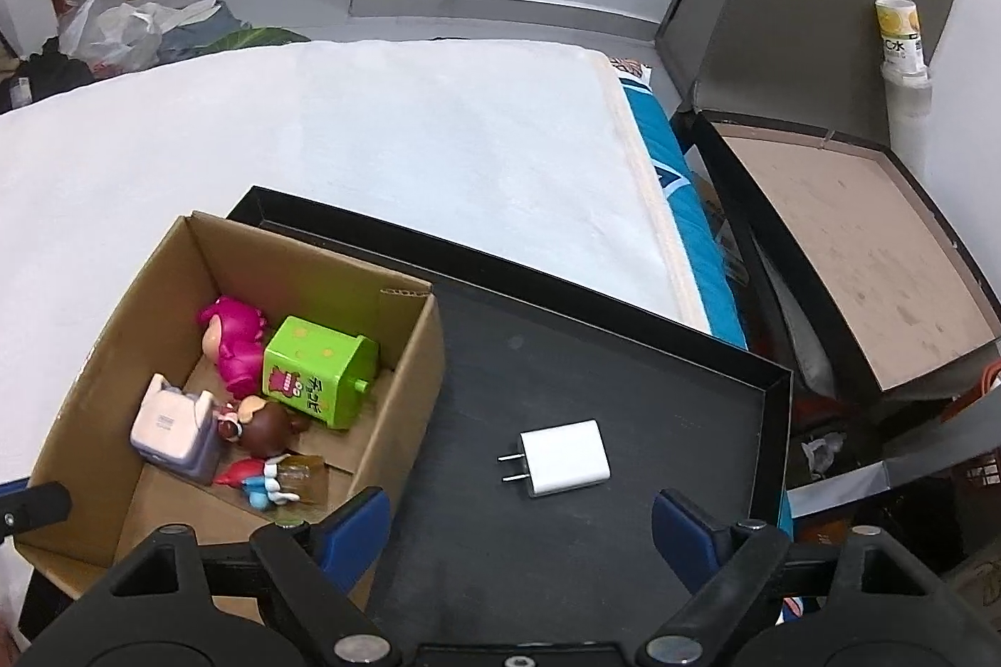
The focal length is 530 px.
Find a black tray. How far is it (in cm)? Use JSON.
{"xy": [576, 354], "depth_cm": 35.9}
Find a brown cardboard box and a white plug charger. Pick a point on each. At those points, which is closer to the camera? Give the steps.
Brown cardboard box: pixel (100, 354), depth ≈ 20.3 cm
White plug charger: pixel (566, 458), depth ≈ 30.8 cm
Depths: 20.3 < 30.8
Closer: brown cardboard box
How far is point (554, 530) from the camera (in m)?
0.31
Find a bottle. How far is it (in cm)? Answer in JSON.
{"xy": [899, 38], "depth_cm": 47.8}
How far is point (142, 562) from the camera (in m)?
0.07
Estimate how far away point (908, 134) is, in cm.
59.1
